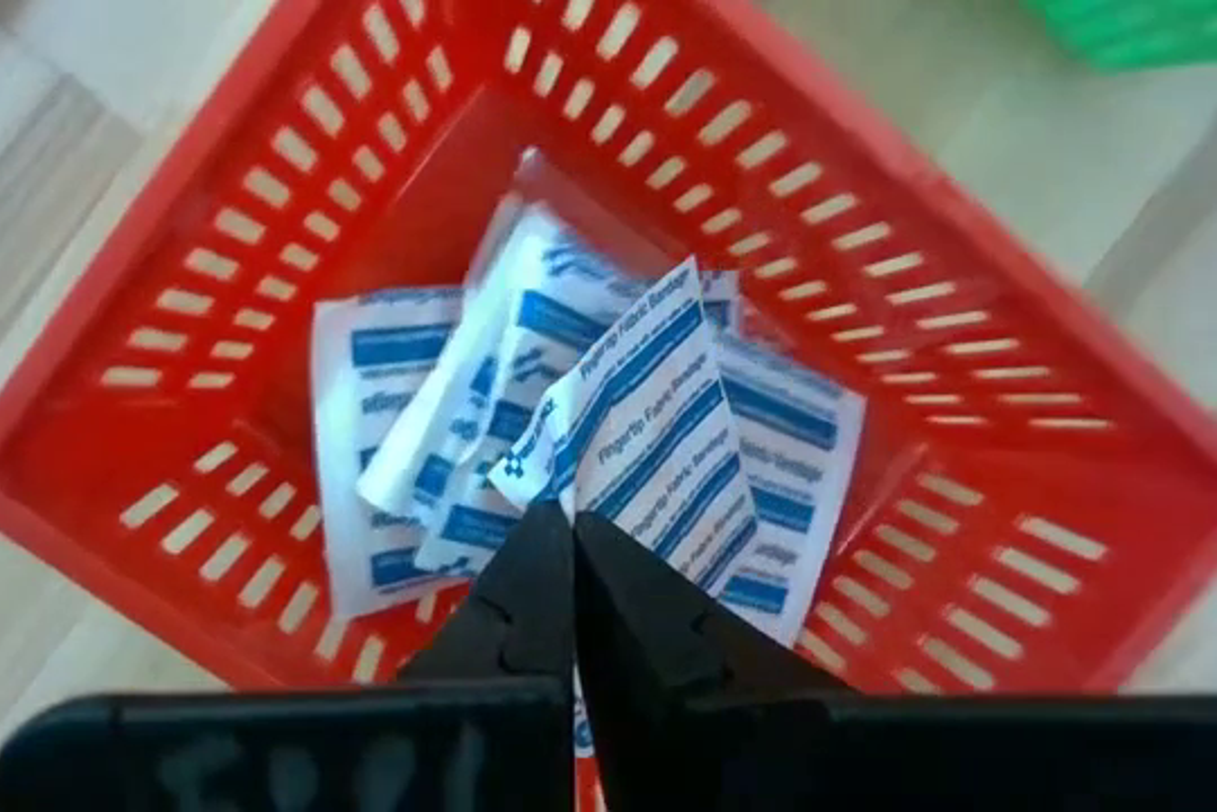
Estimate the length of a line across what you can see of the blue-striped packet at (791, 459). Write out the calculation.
Physical span ≈ 5.7 cm
Edge pixels: (790, 360), (795, 638)
Span in pixels = √((795 - 790)² + (638 - 360)²) = 278 px
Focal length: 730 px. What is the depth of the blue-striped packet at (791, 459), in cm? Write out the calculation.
Depth = focal length · physical span / span in pixels = 730 · 5.7 / 278 = 15.0 cm
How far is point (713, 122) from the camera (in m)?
0.114
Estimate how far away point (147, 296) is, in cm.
10.0
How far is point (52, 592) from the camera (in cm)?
15.2
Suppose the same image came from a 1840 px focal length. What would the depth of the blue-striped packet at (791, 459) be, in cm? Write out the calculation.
Depth = focal length · physical span / span in pixels = 1840 · 5.7 / 278 = 37.7 cm
